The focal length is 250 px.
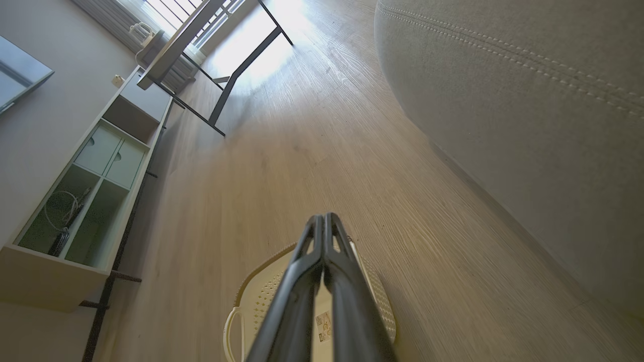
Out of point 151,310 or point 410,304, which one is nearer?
point 410,304

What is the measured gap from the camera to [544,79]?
0.169 m

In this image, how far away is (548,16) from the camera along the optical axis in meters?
0.166

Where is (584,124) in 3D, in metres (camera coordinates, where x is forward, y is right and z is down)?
(0.151, 0.168, -0.036)

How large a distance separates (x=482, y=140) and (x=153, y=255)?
58.10 inches

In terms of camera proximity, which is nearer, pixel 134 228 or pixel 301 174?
pixel 301 174

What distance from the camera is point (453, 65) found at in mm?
256

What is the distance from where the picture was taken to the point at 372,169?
663mm

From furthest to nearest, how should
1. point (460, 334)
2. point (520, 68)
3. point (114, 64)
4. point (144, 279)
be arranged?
1. point (114, 64)
2. point (144, 279)
3. point (460, 334)
4. point (520, 68)

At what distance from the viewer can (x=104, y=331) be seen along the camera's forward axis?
3.909 ft

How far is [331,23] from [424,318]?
139.6 centimetres

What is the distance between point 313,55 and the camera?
1249 mm

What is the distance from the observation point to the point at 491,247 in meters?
0.421

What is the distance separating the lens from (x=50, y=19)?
1.883m

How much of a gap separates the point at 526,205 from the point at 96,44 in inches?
127.23

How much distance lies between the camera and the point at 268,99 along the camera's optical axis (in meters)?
1.312

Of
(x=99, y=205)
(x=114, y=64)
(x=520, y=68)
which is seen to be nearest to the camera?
(x=520, y=68)

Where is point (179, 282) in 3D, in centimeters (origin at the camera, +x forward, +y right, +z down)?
(97.3, -56.1, 40.7)

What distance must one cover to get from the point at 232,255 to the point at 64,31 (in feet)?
8.573

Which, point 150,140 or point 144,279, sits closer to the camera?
point 144,279

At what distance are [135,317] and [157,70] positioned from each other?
111.7 cm

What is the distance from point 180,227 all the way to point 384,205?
3.465ft

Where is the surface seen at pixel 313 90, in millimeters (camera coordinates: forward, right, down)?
(1072, -34, -386)
